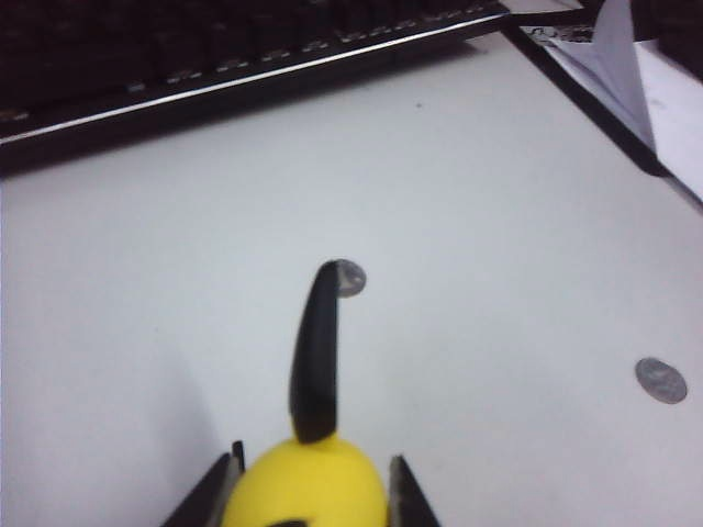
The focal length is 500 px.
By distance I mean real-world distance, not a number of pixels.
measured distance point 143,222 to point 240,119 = 8 cm
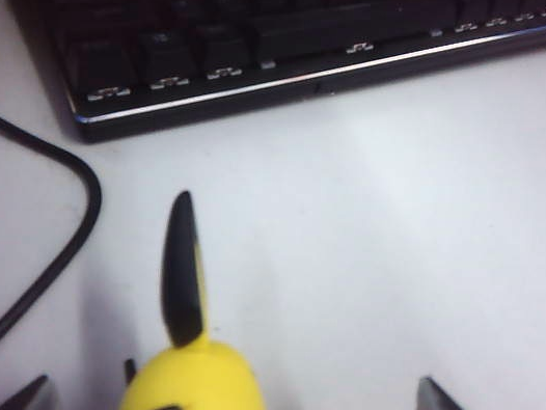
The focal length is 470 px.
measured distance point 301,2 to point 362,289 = 13 cm
